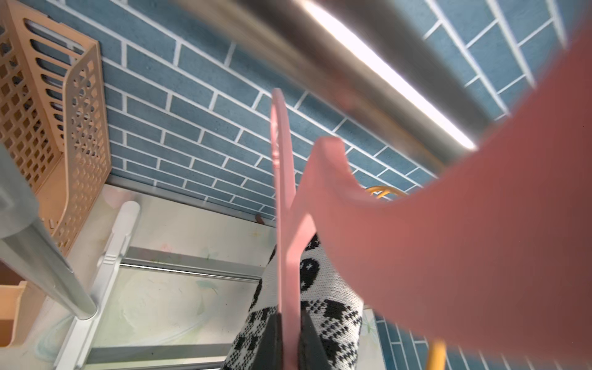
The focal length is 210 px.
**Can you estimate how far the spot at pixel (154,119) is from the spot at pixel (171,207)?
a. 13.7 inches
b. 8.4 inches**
b

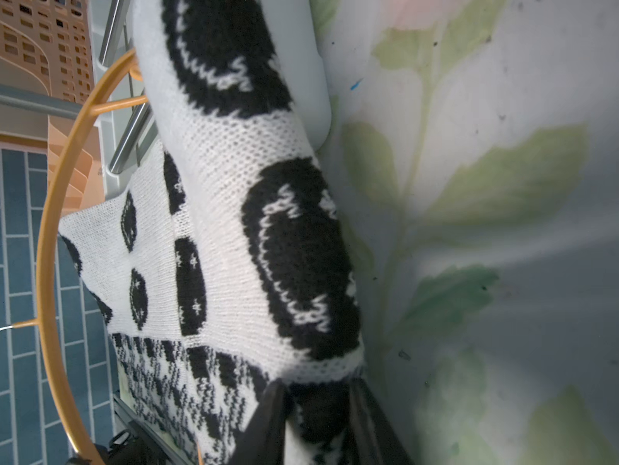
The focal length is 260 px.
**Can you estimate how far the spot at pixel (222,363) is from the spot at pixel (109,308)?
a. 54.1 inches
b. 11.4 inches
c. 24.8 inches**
b

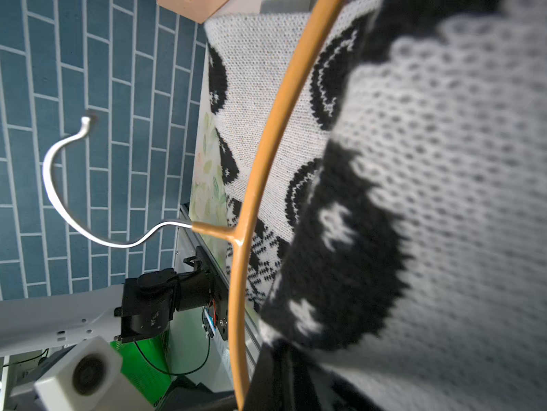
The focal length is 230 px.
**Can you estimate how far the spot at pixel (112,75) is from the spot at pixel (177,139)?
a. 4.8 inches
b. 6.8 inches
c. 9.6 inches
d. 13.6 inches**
b

